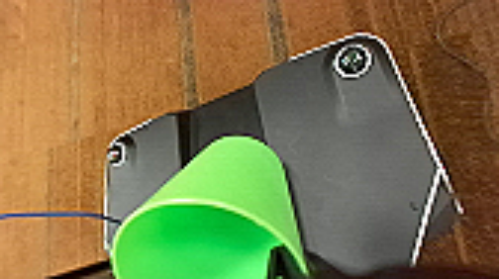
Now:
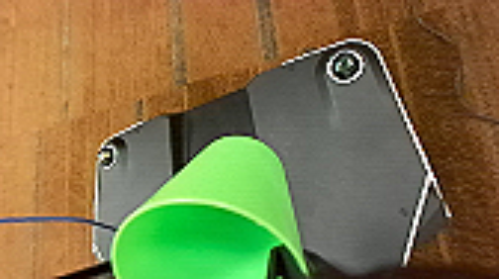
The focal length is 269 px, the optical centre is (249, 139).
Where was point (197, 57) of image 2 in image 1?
[207, 78]
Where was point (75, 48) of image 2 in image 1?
[84, 66]
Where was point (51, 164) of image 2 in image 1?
[63, 183]
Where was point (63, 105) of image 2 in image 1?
[73, 123]
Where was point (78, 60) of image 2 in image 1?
[87, 78]
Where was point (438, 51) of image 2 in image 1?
[463, 78]
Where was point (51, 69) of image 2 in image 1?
[61, 86]
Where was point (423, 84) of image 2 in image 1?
[447, 113]
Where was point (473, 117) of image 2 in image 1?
out of view
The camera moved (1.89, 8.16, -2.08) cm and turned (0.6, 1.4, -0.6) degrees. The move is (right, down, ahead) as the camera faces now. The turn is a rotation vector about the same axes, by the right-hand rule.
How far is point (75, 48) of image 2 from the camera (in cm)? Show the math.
Match in image 1: (84, 66)
Lens distortion: small
Without the rotation = (84, 66) rotated by (-0.6, -1.4, 0.6) degrees = (76, 66)
Disparity in y = 66 - 48 = 18 px
Pixels from centre = 66 - 139 = -73 px
Depth = (focal length · move down - pixels from centre · move ahead) / disparity = (269 · 8.16 - (-73) · (-2.08)) / 18 = (2195.04 - 151.84) / 18 = 2043.2 / 18 = 113.5 cm
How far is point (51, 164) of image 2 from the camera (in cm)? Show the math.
Match in image 1: (63, 183)
Lens distortion: small
Without the rotation = (63, 183) rotated by (-0.6, -1.4, 0.6) degrees = (52, 185)
Disparity in y = 185 - 164 = 21 px
Pixels from centre = 185 - 139 = 46 px
Depth = (focal length · move down - pixels from centre · move ahead) / disparity = (269 · 8.16 - 46 · (-2.08)) / 21 = (2195.04 - (-95.68)) / 21 = 2290.72 / 21 = 109.1 cm
